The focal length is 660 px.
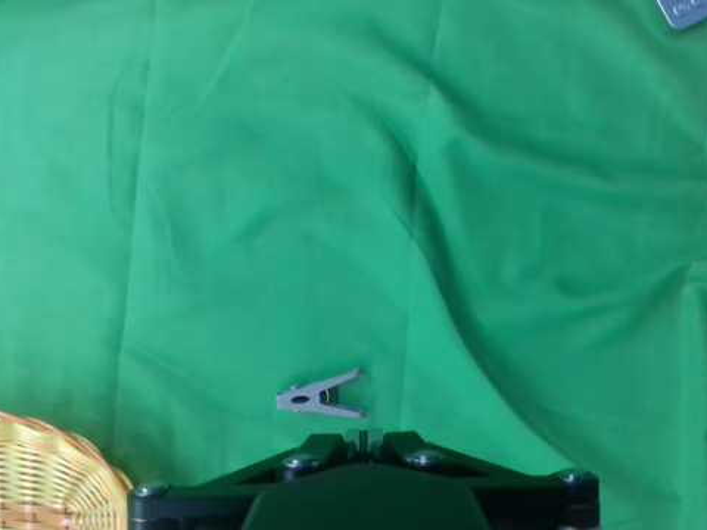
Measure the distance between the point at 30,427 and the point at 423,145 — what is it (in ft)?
0.967

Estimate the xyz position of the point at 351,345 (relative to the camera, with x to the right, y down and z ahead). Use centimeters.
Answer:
(-0.1, 5.2, 42.9)

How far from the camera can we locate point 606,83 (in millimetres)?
426

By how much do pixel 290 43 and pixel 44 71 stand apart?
0.158m

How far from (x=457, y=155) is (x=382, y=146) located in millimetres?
49

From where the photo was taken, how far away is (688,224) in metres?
0.424

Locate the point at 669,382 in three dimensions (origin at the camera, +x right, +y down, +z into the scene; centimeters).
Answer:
(20.3, 7.5, 42.4)

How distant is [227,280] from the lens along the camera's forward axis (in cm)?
43.2

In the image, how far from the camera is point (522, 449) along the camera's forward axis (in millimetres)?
424

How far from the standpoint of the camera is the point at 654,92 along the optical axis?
426mm

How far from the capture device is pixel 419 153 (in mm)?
429

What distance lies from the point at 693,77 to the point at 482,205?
0.160m

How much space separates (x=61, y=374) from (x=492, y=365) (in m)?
0.276

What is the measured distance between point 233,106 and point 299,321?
0.477 ft

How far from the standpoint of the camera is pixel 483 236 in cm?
42.8

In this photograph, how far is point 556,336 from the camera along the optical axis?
0.426 m

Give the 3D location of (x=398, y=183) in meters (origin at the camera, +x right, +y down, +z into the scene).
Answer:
(0.029, -0.053, 0.429)

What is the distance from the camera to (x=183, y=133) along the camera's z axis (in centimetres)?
43.3
